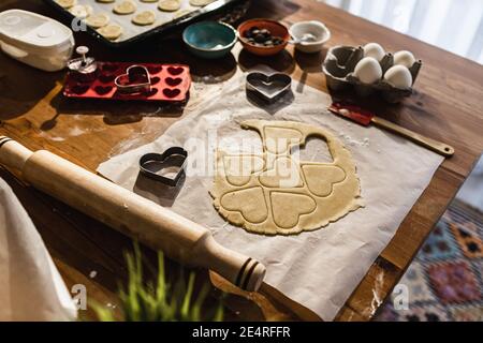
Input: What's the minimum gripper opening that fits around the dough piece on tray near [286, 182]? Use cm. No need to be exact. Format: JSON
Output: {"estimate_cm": 23}
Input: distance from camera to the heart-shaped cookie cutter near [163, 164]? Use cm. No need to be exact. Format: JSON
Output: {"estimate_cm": 121}
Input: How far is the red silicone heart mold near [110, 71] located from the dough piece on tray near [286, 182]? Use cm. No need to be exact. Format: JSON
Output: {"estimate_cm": 39}
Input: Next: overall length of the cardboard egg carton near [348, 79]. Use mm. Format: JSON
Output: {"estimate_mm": 165}
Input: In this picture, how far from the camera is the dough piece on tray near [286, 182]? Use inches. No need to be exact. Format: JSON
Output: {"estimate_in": 47}
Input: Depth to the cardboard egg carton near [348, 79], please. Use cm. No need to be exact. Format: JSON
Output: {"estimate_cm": 132}
